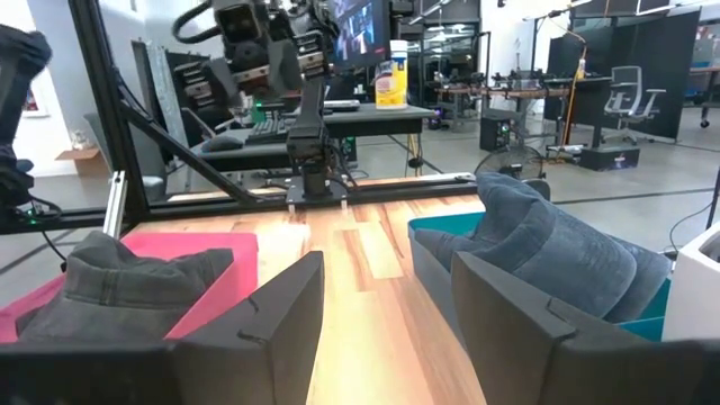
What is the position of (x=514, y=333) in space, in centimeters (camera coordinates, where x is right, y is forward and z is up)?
(3.1, 7.1, -2.5)

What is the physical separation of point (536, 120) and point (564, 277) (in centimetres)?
538.7

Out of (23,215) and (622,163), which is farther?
(622,163)

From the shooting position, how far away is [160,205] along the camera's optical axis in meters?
0.788

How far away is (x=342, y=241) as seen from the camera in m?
0.598

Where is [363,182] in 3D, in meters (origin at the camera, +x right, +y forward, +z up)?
(0.016, 0.852, 0.051)

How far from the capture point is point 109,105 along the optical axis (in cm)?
66.2

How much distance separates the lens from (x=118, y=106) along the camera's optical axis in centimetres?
66.7

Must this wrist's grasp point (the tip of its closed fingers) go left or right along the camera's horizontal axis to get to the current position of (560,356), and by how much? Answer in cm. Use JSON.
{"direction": "right", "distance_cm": 2.3}

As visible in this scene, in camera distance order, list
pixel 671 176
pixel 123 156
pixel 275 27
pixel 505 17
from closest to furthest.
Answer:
pixel 275 27 < pixel 123 156 < pixel 671 176 < pixel 505 17

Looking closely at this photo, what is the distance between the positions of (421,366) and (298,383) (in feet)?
0.942

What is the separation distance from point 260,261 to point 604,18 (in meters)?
5.866

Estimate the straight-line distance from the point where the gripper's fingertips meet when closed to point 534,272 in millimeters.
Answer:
275

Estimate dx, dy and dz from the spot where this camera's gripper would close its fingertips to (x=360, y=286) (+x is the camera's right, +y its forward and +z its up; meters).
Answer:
(-0.006, 0.356, -0.086)

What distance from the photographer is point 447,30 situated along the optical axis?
5197 millimetres

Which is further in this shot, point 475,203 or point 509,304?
point 475,203

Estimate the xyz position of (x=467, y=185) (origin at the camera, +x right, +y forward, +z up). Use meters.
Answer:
(0.250, 0.824, 0.044)

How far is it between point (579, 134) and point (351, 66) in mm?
4596

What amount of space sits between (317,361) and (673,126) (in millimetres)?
5901

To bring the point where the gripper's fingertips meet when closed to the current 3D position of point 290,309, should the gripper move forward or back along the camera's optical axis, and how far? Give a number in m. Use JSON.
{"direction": "back", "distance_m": 0.041}

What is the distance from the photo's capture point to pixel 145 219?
29.24 inches

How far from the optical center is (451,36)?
17.079ft

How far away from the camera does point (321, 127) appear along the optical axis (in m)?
0.717

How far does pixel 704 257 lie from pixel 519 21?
5729mm

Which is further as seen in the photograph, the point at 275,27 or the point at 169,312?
the point at 275,27

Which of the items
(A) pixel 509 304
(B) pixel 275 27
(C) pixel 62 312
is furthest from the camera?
(B) pixel 275 27

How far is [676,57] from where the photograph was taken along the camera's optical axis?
4.340 m
